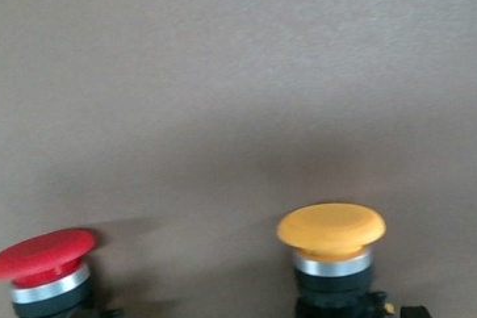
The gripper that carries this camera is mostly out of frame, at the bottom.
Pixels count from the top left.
The straight-line distance between the gripper tips and the small yellow-capped push button seen at (331,231) is 4.0 cm.
